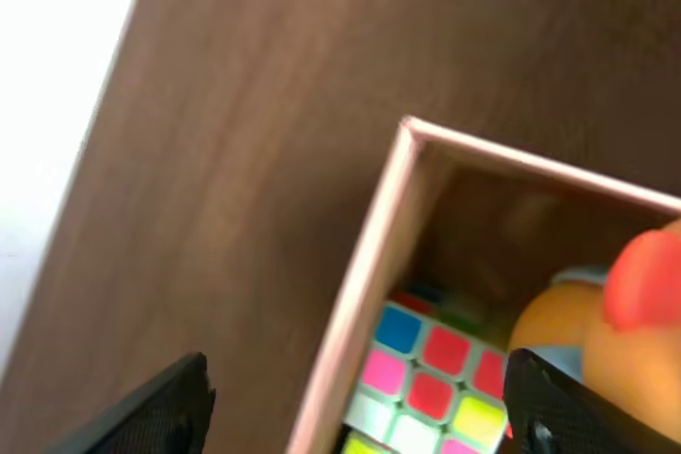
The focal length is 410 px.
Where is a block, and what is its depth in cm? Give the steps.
Location: (399, 328)
Endpoints: (391, 348), (404, 311)
Size in the image = sqrt((404 - 391)^2 + (348 - 311)^2) = 39 px
Actual size: about 1.5 cm
Distance from the camera = focal length * actual size / size in the image = 410 * 1.5 / 39 = 15.8 cm
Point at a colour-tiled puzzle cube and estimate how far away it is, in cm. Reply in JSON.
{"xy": [426, 405], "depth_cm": 15.4}
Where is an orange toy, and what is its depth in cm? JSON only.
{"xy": [672, 347], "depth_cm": 6.8}
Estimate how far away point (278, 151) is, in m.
0.24
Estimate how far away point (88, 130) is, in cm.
29.6
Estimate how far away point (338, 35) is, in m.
0.22
